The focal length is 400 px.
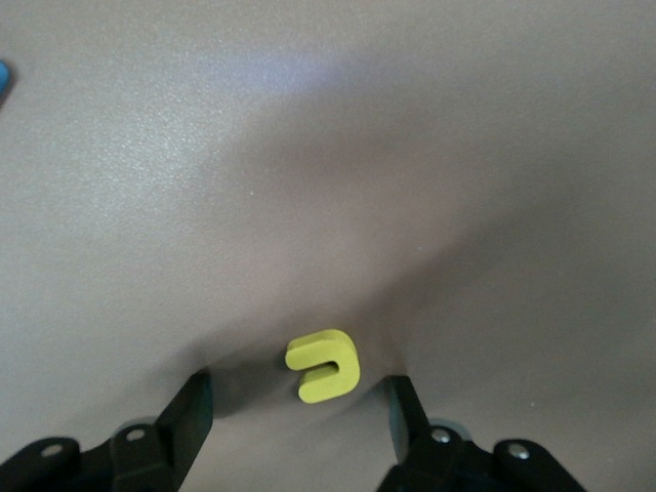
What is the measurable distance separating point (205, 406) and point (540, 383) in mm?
127

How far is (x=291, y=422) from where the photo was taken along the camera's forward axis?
155 millimetres

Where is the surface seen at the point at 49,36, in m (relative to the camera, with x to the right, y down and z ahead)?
(-0.085, -0.064, 0.119)

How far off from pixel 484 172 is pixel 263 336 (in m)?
0.096

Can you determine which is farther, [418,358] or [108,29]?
[418,358]

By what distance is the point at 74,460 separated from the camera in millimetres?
102

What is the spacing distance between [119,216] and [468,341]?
131mm

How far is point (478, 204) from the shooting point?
0.437 ft

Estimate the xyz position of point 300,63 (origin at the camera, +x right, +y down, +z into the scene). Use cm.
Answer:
(-0.9, -5.7, 12.2)

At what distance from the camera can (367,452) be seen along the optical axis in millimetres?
159

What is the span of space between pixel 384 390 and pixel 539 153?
0.329 ft

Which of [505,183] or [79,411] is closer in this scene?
[505,183]

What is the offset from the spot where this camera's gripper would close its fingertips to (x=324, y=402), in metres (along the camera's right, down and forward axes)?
(0.008, 0.000, -0.011)

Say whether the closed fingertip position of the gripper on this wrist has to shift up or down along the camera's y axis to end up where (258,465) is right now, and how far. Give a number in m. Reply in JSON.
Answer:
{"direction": "down", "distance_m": 0.029}

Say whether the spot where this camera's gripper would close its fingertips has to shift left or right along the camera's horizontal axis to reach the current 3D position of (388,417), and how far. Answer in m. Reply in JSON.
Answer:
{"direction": "right", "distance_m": 0.034}

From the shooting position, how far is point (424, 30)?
0.119 metres

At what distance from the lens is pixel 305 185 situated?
13.1cm

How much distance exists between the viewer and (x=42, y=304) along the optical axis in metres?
0.141

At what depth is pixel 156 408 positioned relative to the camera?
153mm

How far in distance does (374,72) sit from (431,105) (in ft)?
0.067

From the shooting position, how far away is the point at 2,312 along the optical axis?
0.141 m

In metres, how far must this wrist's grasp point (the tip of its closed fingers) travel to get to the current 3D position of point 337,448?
0.026

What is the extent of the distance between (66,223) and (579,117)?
0.173m

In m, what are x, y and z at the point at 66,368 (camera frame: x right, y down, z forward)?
(-0.099, 0.045, 0.147)
